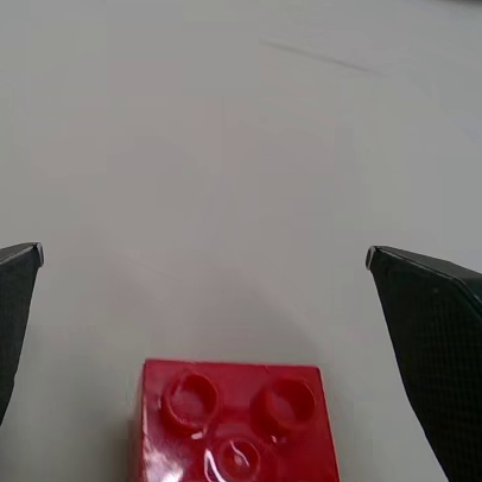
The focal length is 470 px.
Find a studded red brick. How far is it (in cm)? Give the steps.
Position in the image: (235, 439)
Edge pixels: (140, 436), (331, 436)
Size in the image = 331 - 140 = 191 px
Physical size ≈ 3.7 cm
Depth = focal length × physical size / size in the image = 470 × 3.7 / 191 = 9.1 cm
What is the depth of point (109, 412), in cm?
9.9
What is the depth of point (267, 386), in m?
0.091
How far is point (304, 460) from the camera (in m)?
0.086
